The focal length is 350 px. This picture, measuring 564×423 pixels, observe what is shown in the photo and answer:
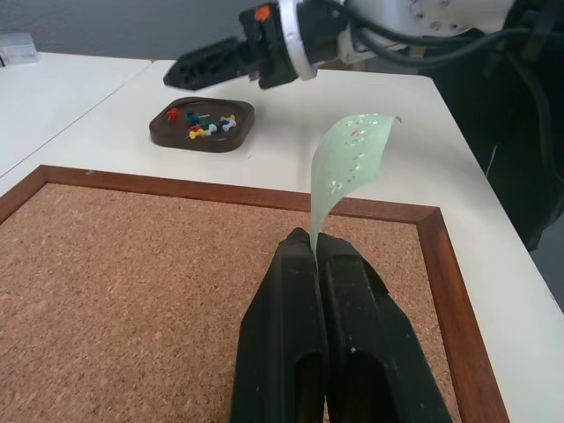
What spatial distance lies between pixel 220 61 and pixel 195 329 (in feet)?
0.671

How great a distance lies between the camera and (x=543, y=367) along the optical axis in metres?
0.164

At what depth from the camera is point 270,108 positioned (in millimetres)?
396

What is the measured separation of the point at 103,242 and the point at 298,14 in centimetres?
20.2

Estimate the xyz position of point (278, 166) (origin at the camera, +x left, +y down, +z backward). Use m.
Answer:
(0.002, -0.043, -0.304)

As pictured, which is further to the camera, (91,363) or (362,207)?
(362,207)

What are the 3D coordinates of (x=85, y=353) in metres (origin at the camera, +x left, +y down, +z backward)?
(0.086, 0.061, -0.152)

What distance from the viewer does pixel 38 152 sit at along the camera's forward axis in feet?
1.019

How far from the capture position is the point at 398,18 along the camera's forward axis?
0.230 meters

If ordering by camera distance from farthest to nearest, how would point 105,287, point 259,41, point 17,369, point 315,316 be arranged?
1. point 259,41
2. point 105,287
3. point 17,369
4. point 315,316

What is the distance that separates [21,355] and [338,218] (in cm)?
18.4

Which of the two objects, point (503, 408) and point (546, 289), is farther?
point (546, 289)

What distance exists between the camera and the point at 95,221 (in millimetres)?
218

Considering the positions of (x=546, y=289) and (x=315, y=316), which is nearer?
(x=315, y=316)

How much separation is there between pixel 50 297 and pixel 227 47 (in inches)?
8.12

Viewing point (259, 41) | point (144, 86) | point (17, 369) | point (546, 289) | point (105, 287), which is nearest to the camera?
point (17, 369)

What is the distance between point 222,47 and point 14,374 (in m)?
0.240

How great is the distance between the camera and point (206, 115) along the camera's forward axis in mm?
344

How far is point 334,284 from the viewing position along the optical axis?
67 millimetres

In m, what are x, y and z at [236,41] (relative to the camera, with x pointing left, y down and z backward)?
(0.034, -0.132, -0.262)

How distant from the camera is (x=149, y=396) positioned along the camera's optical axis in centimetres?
14.0

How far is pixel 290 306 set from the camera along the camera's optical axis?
63 millimetres

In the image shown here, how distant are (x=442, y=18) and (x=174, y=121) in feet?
0.790
